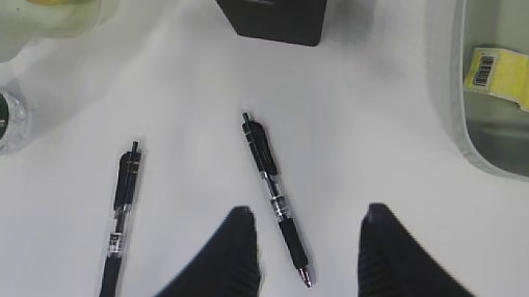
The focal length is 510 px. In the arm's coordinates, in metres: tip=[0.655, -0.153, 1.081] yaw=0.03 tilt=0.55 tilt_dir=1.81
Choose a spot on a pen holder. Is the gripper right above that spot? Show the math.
Pen holder: pixel (260, 14)
Going straight down, the gripper lands at: (343, 181)
Gap right in the image ≈ -0.057 m
Gap up in the image ≈ 0.126 m
Image right, in the arm's axes = (cos(yaw), sin(yaw)) = (cos(0.03), sin(0.03)) = (1.000, 0.030)
Image up, in the arm's axes = (-sin(yaw), cos(yaw)) = (-0.030, 1.000)
Move = gap right * image right + gap up * image up = -0.057 * (1.000, 0.030) + 0.126 * (-0.030, 1.000) = (-0.061, 0.124) m
Goal = tip + move = (0.655, -0.153) + (-0.061, 0.124) = (0.594, -0.029) m
Distance to move = sqrt((-0.061)^2 + 0.124^2) = 0.138 m
Lined up (within 0.02 m)? 0.138 >= 0.02, so no
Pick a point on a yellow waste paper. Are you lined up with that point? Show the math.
Yellow waste paper: pixel (500, 73)
Going straight down, the gripper lands at: (343, 181)
Gap right in the image ≈ 0.123 m
Gap up in the image ≈ 0.082 m
Image right, in the arm's axes = (cos(yaw), sin(yaw)) = (cos(0.03), sin(0.03)) = (1.000, 0.030)
Image up, in the arm's axes = (-sin(yaw), cos(yaw)) = (-0.030, 1.000)
Move = gap right * image right + gap up * image up = 0.123 * (1.000, 0.030) + 0.082 * (-0.030, 1.000) = (0.121, 0.086) m
Goal = tip + move = (0.655, -0.153) + (0.121, 0.086) = (0.776, -0.067) m
Distance to move = sqrt(0.121^2 + 0.086^2) = 0.148 m
Lined up (within 0.02 m)? 0.148 >= 0.02, so no
